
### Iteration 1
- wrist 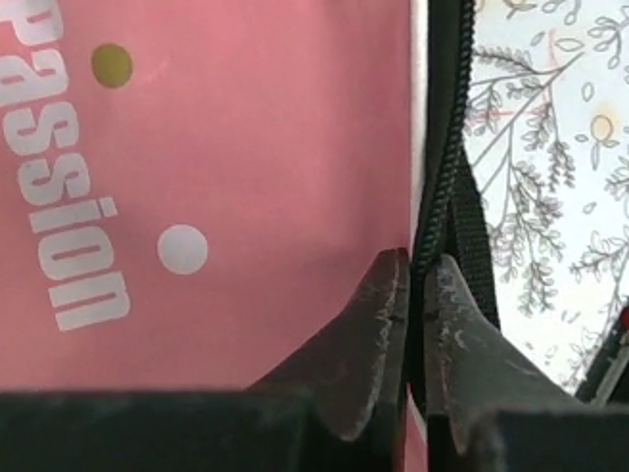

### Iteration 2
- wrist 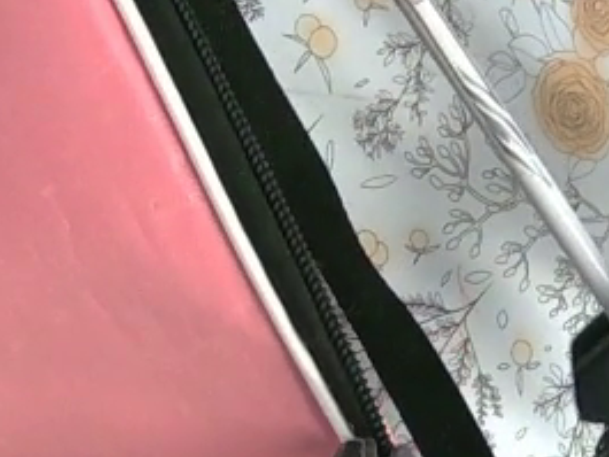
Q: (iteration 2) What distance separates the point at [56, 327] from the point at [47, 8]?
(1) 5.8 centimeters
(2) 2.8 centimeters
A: 1
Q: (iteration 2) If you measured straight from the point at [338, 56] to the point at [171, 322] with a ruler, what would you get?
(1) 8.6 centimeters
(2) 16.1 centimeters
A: 2
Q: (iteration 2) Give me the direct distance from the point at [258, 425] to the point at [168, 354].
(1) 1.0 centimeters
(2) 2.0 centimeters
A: 2
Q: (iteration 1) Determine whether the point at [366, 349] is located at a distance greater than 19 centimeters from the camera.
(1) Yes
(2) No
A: 2
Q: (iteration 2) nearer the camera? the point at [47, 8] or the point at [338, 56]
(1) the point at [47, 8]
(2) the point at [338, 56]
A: 1
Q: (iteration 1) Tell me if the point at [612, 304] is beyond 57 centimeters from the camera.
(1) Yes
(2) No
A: 2
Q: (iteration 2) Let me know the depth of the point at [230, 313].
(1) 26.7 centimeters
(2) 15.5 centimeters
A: 2
